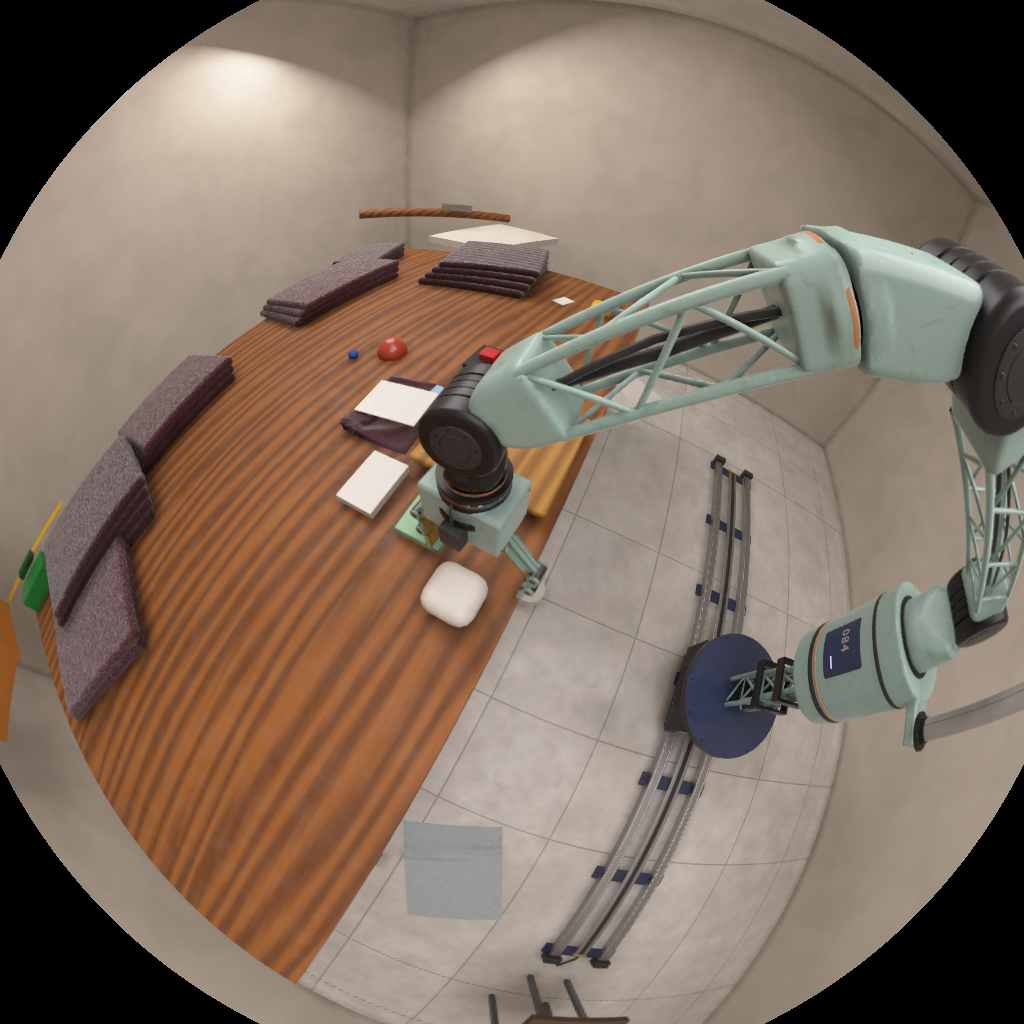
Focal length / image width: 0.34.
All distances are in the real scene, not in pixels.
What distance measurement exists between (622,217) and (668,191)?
0.427 meters

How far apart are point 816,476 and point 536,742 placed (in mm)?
2870

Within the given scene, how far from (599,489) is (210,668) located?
1692 mm

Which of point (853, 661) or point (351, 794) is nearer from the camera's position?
point (351, 794)

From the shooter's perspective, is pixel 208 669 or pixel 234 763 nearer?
pixel 234 763

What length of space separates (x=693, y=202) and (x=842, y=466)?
240.1 cm

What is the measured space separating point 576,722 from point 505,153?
363.1 cm

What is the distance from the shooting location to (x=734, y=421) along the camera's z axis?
222.2 cm

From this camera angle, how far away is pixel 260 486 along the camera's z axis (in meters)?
0.669

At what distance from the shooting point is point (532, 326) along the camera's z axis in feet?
3.707

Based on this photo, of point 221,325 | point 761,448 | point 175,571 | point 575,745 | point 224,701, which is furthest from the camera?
point 761,448

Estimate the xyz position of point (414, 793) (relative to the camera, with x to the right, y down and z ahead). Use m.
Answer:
(-0.155, 0.447, 0.403)

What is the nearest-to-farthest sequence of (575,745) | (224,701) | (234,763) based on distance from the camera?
(234,763) → (224,701) → (575,745)

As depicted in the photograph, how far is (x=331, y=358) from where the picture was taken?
947mm

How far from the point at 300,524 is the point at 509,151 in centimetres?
300.6

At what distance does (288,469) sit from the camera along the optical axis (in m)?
0.702

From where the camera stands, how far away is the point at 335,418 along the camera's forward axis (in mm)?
800

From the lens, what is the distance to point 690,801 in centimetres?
89.9

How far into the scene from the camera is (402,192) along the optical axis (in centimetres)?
207.9

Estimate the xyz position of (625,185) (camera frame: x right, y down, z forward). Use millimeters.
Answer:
(813, -2337, 1573)

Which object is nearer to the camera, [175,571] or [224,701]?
[224,701]

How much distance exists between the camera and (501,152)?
5.341ft

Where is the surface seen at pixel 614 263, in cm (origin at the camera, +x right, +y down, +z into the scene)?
(80.7, -195.5, 213.3)
